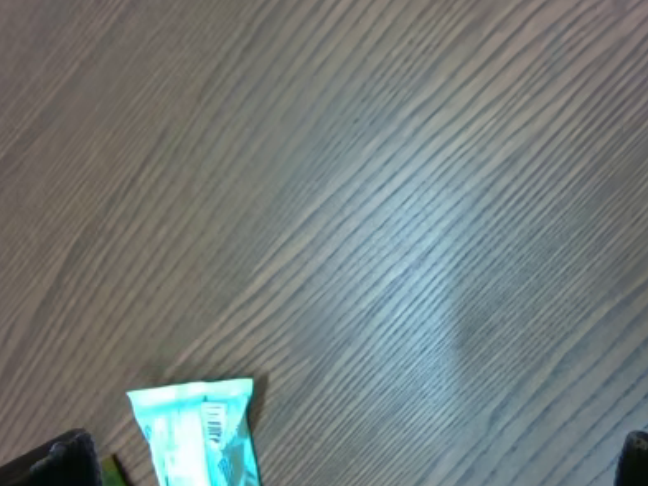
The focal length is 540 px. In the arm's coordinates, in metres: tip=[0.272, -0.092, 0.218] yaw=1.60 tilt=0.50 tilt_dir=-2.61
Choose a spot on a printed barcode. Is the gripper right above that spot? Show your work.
Printed barcode: pixel (211, 407)
Spot straight below the gripper: (454, 326)
Error right in the image ≈ -0.147 m
Error up in the image ≈ -0.054 m
Image right, in the arm's axes = (cos(yaw), sin(yaw)) = (cos(1.60), sin(1.60)) = (-0.029, 1.000)
Image up, in the arm's axes = (-sin(yaw), cos(yaw)) = (-1.000, -0.029)
Move = error right × image right + error up × image up = -0.147 × (-0.029, 1.000) + (-0.054) × (-1.000, -0.029) = (0.058, -0.145) m
Target = tip + move = (0.272, -0.092) + (0.058, -0.145) = (0.330, -0.237) m
Distance to move = √(0.058² + (-0.145)²) = 0.156 m
Lined up (within 0.02 m)? 0.156 ≥ 0.02, so no
